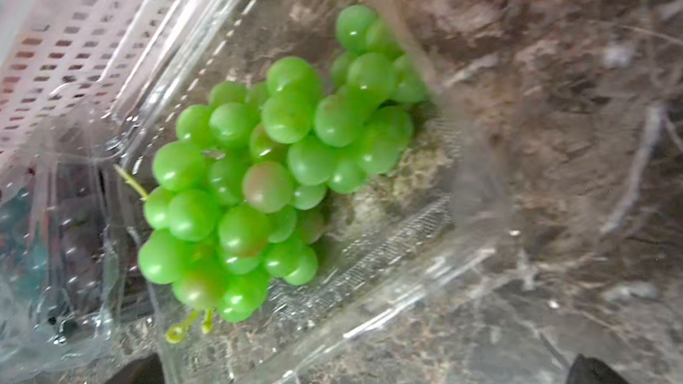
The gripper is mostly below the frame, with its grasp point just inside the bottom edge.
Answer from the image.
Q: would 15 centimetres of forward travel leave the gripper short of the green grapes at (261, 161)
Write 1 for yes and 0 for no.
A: 0
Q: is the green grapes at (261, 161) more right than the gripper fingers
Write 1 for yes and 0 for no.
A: 0
